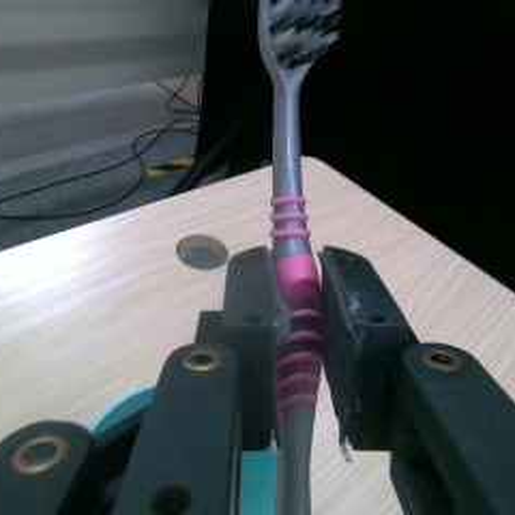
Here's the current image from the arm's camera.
disc position in the image = 202,252
the grey toothbrush depth = 0.103 metres
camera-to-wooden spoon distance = Not in frame
